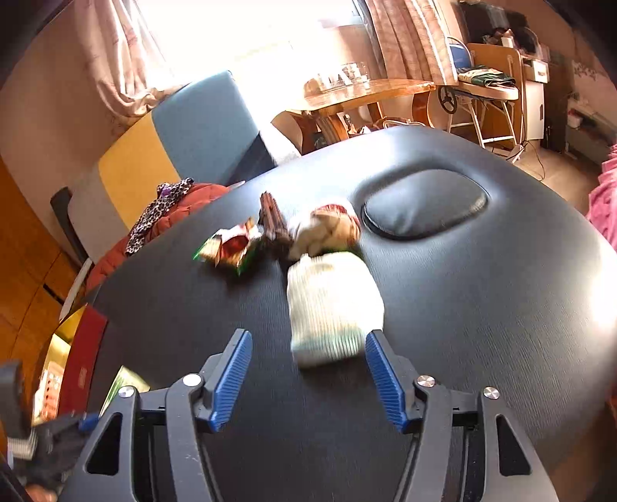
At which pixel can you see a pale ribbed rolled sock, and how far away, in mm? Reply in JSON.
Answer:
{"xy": [332, 309], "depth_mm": 146}

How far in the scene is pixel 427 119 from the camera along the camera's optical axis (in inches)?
29.42

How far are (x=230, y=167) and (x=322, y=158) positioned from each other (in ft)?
2.025

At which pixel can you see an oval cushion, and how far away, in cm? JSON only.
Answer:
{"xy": [424, 209], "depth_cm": 23.0}

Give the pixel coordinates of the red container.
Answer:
(83, 348)

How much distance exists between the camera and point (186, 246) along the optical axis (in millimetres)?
366

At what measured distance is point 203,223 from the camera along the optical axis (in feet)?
1.310

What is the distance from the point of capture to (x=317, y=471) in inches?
4.34

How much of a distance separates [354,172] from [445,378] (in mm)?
298

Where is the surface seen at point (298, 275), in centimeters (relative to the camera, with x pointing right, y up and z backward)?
(-0.7, -0.3, -17.2)

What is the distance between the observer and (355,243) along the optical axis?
0.697 feet

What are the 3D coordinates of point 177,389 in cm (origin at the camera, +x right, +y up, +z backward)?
(-4.6, -4.1, -6.7)

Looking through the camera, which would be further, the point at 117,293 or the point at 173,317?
the point at 117,293

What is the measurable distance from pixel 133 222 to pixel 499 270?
1.251 m

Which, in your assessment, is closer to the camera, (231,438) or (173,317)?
(231,438)

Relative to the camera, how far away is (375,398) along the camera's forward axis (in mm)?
133

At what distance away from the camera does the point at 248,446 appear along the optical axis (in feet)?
0.438

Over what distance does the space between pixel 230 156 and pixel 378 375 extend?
3.182ft

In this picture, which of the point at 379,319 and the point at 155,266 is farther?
the point at 155,266

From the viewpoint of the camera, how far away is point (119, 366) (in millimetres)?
235
